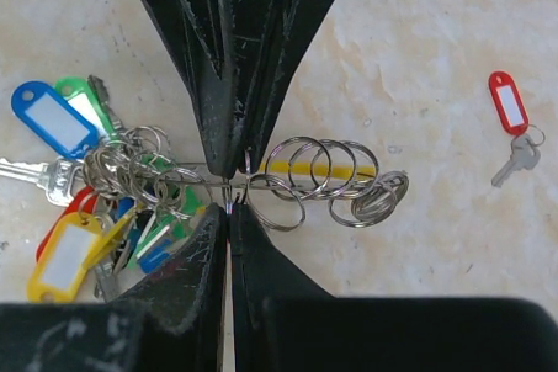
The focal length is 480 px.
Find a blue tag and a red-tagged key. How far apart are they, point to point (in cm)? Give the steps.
Blue tag: pixel (43, 111), depth ≈ 23.7 cm
Red-tagged key: pixel (504, 89), depth ≈ 34.7 cm
Gap in the image plane ≈ 28.8 cm
Depth gap = 34.7 − 23.7 = 11.0 cm
Distance = √(gap in the image plane² + depth gap²) = √(28.8² + 11.0²) = 30.8 cm
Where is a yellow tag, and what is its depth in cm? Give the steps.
Pixel: (60, 271)
Edge pixels: (44, 250), (88, 270)
Span in the image = √((88 − 44)² + (270 − 250)²) = 48 px
Actual span ≈ 2.2 cm
Depth = focal length × actual span / span in the image = 480 × 2.2 / 48 = 22.0 cm
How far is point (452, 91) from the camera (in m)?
0.335
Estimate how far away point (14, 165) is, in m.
0.234
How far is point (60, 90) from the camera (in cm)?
24.7
